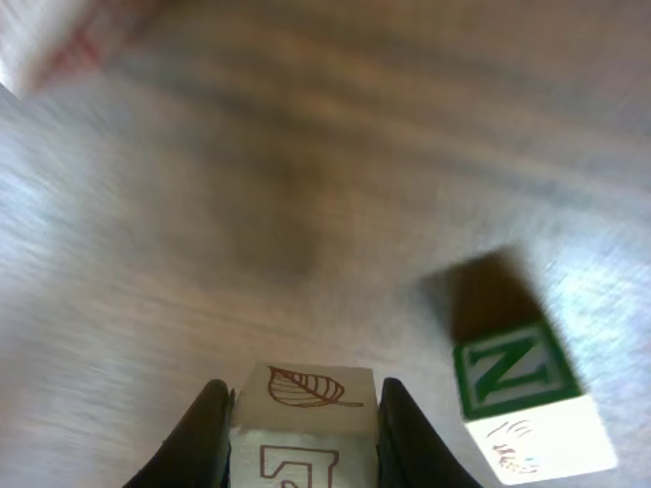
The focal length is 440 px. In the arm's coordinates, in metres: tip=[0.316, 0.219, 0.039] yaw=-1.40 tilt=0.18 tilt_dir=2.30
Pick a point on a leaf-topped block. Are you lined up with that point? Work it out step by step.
Leaf-topped block: at (304, 419)
Where the gripper would land: (301, 403)
Gap right in the picture ≈ 0.003 m
Gap up in the picture ≈ 0.010 m, after correcting for the viewing angle (in raw pixels, the point is below the landing spot)
Picture right, in the arm's axes = (cos(yaw), sin(yaw)) = (cos(-1.40), sin(-1.40)) = (0.170, -0.985)
Picture up, in the arm's axes = (-sin(yaw), cos(yaw)) = (0.985, 0.170)
Move = gap right · picture right + gap up · picture up = 0.003 · (0.170, -0.985) + 0.010 · (0.985, 0.170) = (0.010, -0.001) m
Target = tip + move = (0.316, 0.219) + (0.010, -0.001) = (0.326, 0.218) m
Distance to move = √(0.010² + (-0.001)²) = 0.010 m
Lined up (within 0.02 m)? 0.010 < 0.02, so yes
